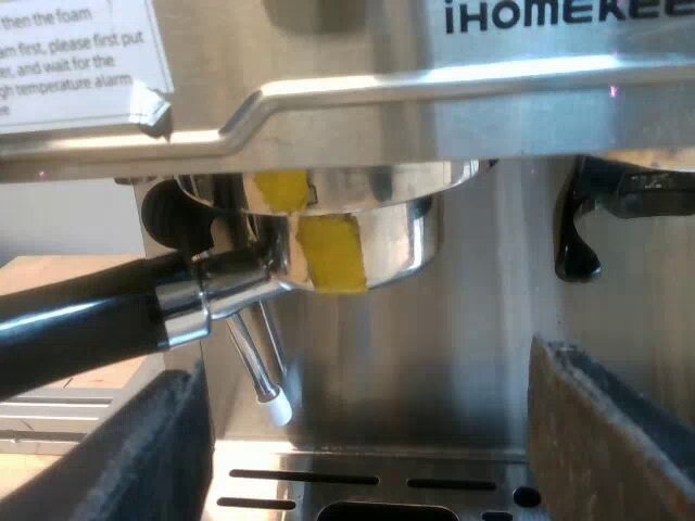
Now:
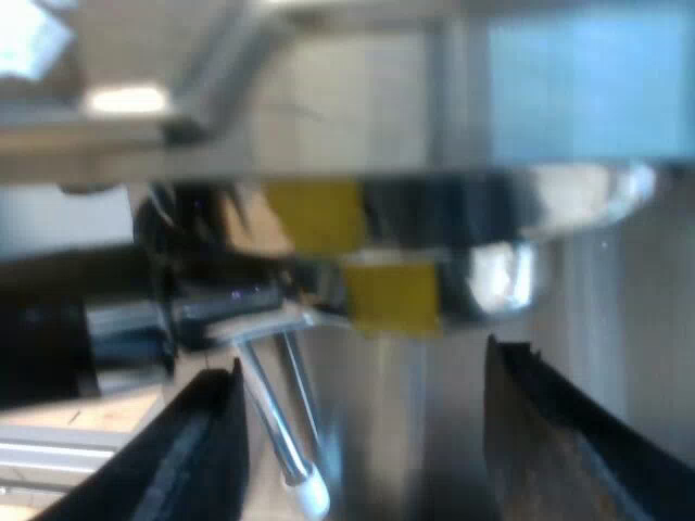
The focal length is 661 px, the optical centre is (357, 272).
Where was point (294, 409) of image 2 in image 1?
[265, 346]
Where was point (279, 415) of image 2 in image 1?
[254, 350]
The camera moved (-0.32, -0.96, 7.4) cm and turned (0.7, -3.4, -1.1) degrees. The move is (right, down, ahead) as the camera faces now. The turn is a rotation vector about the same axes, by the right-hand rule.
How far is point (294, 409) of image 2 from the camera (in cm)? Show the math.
Same point in image 1: (265, 346)
Lens distortion: small
Without the rotation = (265, 346) rotated by (-0.7, 3.4, 1.1) degrees = (303, 352)
Shift in y = 352 - 409 = -57 px
Pixels from centre = 352 - 272 = 80 px
Depth = (focal length * move down - pixels from centre * move ahead) / shift = (661 * (-0.96) - 80 * 7.4) / (-57) = (-634.56 - 592) / (-57) = -1226.56 / (-57) = 21.5 cm
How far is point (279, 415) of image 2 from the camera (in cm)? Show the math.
Same point in image 1: (254, 350)
Lens distortion: small
Without the rotation = (254, 350) rotated by (-0.7, 3.4, 1.1) degrees = (292, 356)
Shift in y = 356 - 415 = -59 px
Pixels from centre = 356 - 272 = 84 px
Depth = (focal length * move down - pixels from centre * move ahead) / shift = (661 * (-0.96) - 84 * 7.4) / (-59) = (-634.56 - 621.6) / (-59) = -1256.16 / (-59) = 21.3 cm
